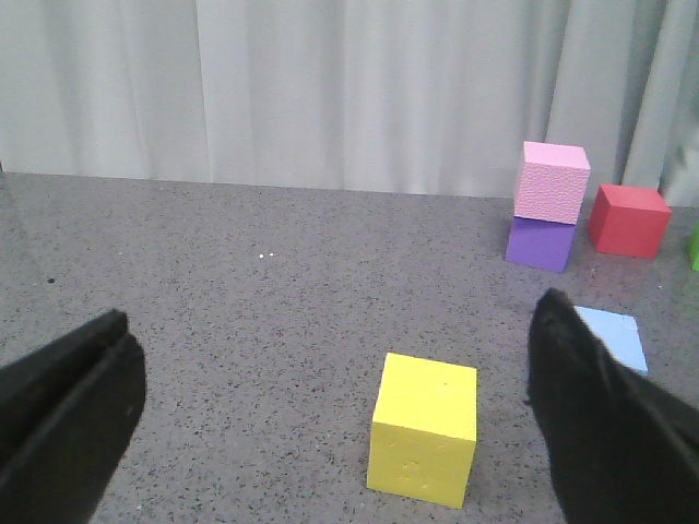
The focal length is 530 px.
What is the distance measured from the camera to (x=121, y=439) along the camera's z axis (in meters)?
0.087

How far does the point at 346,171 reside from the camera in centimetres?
72.8

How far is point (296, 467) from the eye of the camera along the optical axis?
1.163 ft

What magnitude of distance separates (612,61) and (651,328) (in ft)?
1.053

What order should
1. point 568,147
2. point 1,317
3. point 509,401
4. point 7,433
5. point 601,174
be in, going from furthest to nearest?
point 601,174, point 568,147, point 1,317, point 509,401, point 7,433

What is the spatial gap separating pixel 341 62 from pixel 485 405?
0.441 metres

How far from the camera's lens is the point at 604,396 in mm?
78

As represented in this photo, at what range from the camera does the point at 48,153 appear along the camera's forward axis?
2.422 ft

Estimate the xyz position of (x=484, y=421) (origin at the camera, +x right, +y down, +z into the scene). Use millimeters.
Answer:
(98, 134, 393)

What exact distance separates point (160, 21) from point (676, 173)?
0.684 metres

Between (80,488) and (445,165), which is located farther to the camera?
(445,165)

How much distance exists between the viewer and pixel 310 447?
0.368 metres

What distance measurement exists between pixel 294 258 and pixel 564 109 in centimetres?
37.5

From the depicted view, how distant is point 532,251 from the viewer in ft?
1.866

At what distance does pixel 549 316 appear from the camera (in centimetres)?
9.5

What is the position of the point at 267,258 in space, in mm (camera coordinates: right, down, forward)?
(-90, 22, 576)

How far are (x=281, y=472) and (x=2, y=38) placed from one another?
64.2 centimetres

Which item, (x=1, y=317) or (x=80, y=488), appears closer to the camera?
(x=80, y=488)

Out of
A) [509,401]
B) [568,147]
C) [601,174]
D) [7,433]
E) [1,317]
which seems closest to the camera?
[7,433]

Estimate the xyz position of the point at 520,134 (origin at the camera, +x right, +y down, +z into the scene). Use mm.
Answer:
(218, -132, 690)

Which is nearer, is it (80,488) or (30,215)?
(80,488)

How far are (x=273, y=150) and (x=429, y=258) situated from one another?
26.9 cm

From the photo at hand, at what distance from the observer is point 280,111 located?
2.267 ft
